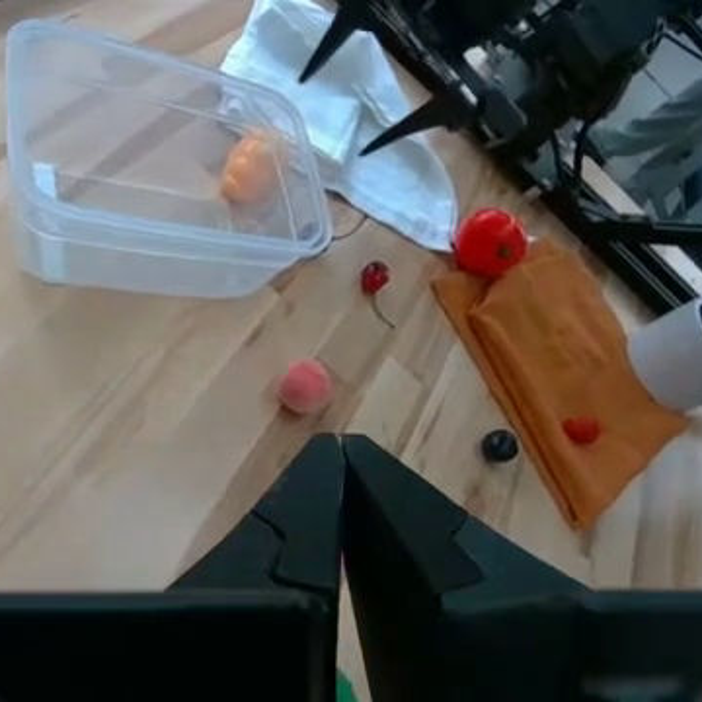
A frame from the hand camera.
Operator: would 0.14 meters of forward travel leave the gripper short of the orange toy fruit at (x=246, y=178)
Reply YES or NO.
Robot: YES
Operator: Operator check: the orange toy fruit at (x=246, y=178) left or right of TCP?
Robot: left
